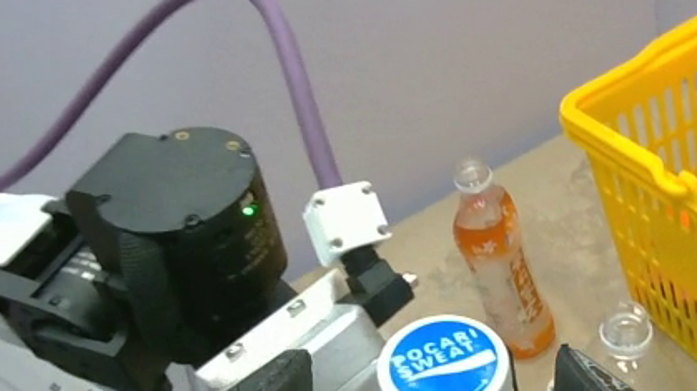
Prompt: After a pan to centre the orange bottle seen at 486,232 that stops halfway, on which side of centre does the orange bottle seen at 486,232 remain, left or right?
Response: Right

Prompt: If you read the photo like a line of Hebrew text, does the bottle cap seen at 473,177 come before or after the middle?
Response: Before

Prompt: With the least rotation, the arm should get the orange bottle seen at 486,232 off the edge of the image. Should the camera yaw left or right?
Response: Left

